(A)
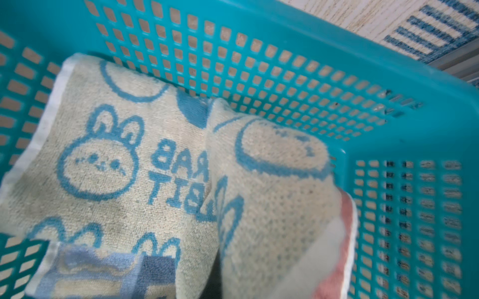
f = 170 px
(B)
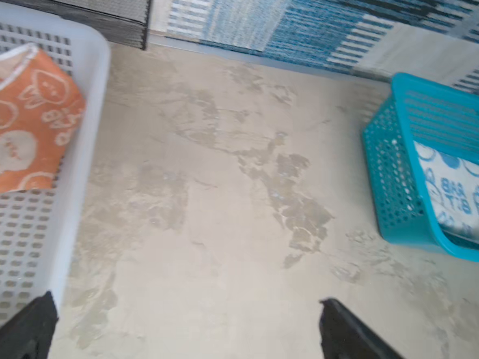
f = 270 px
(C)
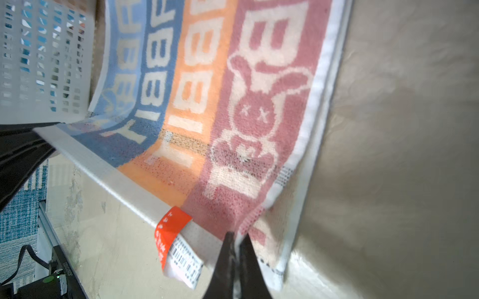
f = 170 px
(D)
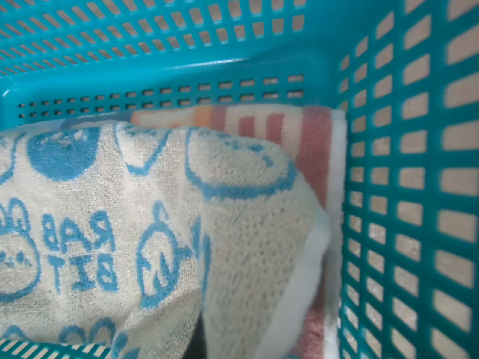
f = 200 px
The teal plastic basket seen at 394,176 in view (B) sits 45.4 cm from the camera.
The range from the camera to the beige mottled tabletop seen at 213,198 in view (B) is 38.7 cm.
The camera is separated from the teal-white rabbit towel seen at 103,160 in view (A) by 12.6 cm.
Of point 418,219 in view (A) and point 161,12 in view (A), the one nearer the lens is point 161,12 in view (A).
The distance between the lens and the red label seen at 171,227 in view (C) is 10.5 cm.
